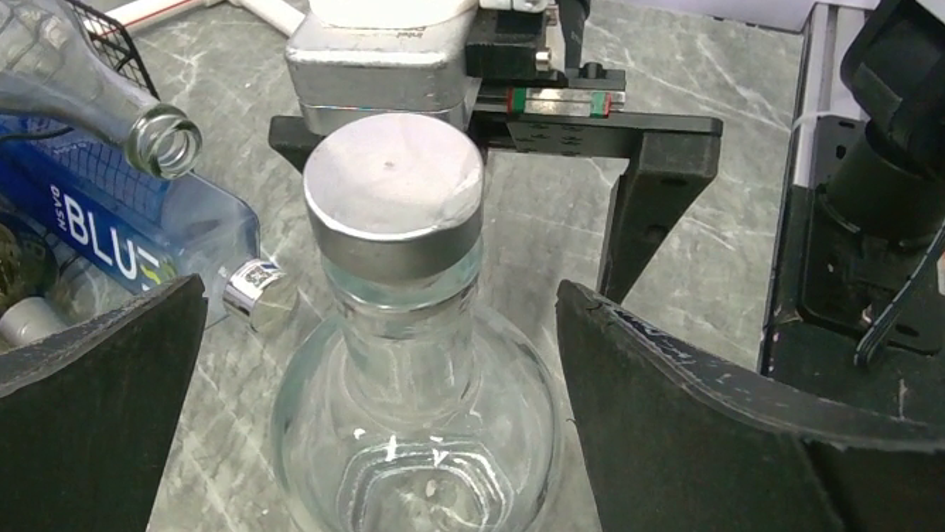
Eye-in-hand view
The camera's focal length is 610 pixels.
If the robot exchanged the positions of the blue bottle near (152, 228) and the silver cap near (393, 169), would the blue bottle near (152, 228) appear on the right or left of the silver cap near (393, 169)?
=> right
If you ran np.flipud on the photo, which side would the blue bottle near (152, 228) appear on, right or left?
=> left
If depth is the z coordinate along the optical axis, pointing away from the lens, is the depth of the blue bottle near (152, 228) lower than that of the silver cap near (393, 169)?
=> no
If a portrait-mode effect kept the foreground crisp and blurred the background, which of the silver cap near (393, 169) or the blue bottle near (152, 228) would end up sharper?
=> the silver cap
